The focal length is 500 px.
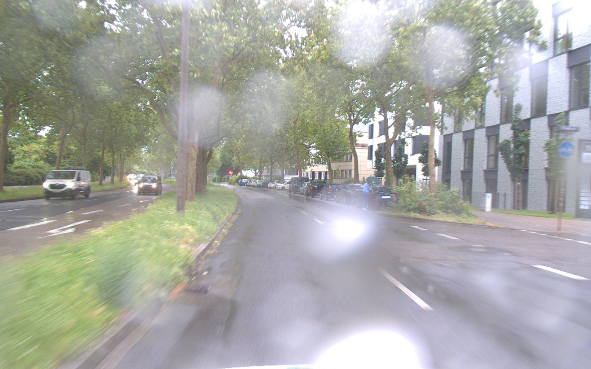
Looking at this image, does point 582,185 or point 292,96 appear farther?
point 292,96

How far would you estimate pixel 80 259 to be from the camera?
649cm

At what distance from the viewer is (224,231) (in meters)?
14.8

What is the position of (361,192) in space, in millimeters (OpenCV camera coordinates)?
(3538, 621, 28581)

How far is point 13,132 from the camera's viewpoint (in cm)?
4157

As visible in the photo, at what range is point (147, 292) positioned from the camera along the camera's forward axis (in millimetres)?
5988

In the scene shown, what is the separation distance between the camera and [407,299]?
21.8ft

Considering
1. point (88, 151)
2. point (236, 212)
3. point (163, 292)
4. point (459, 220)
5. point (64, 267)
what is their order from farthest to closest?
point (88, 151) > point (236, 212) > point (459, 220) > point (163, 292) > point (64, 267)

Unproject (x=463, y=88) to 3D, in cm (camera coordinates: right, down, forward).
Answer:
(899, -490, 2740)

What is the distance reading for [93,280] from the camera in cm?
554

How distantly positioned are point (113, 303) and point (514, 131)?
3109 cm

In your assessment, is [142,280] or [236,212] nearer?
[142,280]

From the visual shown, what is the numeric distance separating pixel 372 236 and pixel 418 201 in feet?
30.9

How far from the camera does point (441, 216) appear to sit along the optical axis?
21293mm

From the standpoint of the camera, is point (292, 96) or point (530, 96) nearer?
point (530, 96)

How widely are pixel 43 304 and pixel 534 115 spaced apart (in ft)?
123

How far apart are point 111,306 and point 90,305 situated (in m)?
0.30

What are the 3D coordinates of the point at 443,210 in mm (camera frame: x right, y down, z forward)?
(6550, 1247, 22771)

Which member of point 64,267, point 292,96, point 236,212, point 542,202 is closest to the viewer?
point 64,267

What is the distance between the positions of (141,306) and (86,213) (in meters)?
16.2

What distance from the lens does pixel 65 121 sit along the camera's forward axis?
4492cm

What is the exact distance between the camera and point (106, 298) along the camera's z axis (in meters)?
5.69

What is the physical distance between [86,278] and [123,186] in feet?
232
